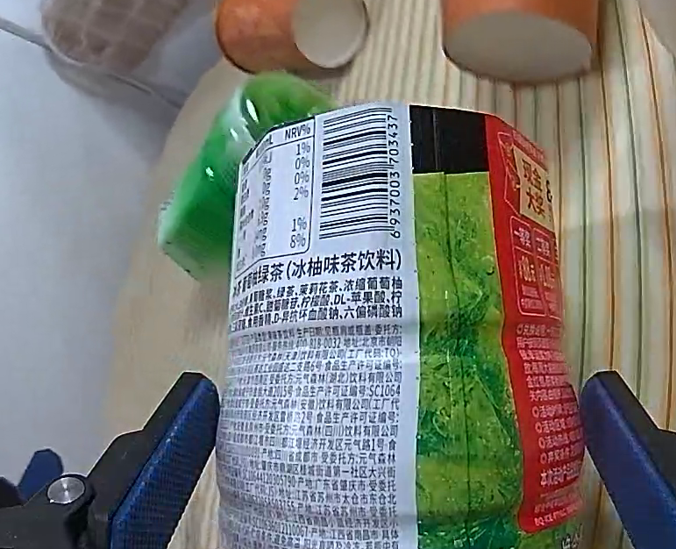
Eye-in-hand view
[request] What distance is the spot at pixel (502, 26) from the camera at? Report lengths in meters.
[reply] 0.150 meters
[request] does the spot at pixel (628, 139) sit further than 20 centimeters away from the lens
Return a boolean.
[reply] false
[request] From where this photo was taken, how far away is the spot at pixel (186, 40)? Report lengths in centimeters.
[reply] 52.0 centimeters
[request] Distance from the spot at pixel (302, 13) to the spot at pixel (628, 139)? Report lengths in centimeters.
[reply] 18.6 centimeters
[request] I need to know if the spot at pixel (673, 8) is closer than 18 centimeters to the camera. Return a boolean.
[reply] true
